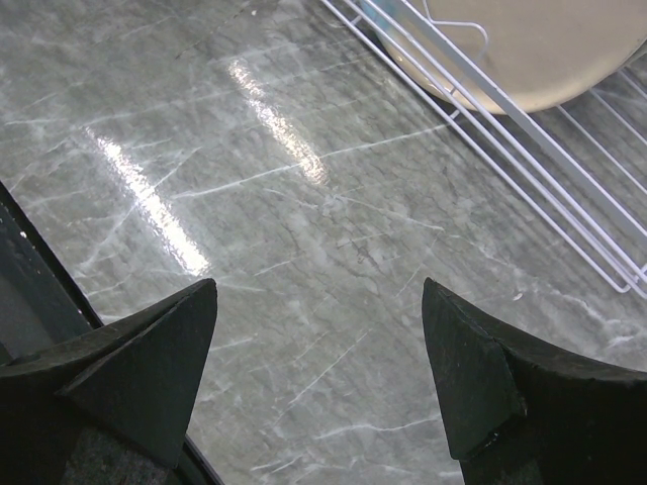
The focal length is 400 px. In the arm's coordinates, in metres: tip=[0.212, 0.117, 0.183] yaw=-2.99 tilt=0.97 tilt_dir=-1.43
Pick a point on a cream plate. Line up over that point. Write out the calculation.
Cream plate: pixel (526, 52)
Spot straight below the gripper: (323, 284)
Gap right in the picture ≈ 0.127 m
Gap up in the picture ≈ 0.144 m
Picture right, in the arm's axes = (cos(yaw), sin(yaw)) = (cos(-2.99), sin(-2.99)) = (-0.989, -0.151)
Picture up, in the arm's axes = (-sin(yaw), cos(yaw)) = (0.151, -0.989)
Move = gap right * picture right + gap up * picture up = 0.127 * (-0.989, -0.151) + 0.144 * (0.151, -0.989) = (-0.104, -0.162) m
Goal = tip + move = (0.212, 0.117) + (-0.104, -0.162) = (0.108, -0.045) m
Length of the move = sqrt((-0.104)^2 + (-0.162)^2) = 0.193 m
Lined up already (within 0.02 m)? 0.193 >= 0.02, so no
